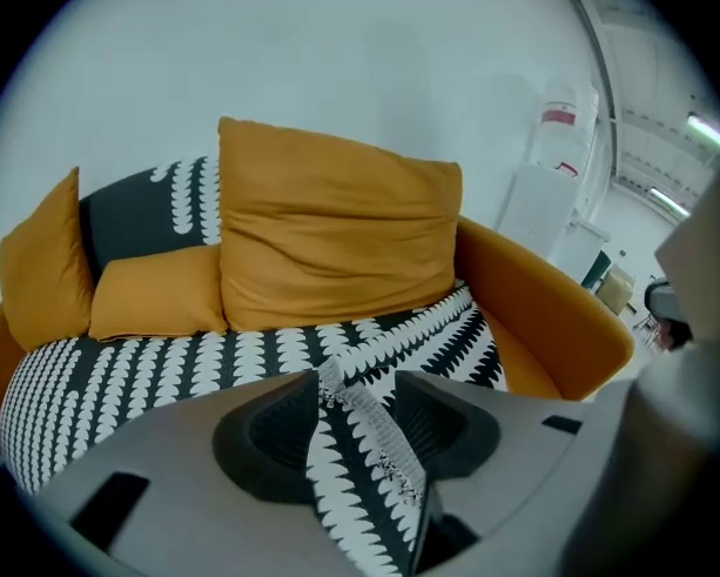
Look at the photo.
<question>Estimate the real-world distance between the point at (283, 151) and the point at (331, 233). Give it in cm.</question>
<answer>approximately 15.0 centimetres</answer>
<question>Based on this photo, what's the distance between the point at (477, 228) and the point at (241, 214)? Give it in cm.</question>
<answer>approximately 57.1 centimetres</answer>
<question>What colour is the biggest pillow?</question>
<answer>Mustard orange</answer>
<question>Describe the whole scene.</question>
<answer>A gripper with dark fingertips reaches towards a sofa that stands against a plain wall. The sofa has cushions resting on it and a boldly patterned cloth spread over its seat and part of its back. Off to the right, the room opens up under a high ceiling with strip lights.</answer>
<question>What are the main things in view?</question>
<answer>Sofa, pillows, patterned cover, gripper, wall</answer>
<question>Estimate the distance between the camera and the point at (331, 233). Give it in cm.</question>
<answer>approximately 25.7 centimetres</answer>
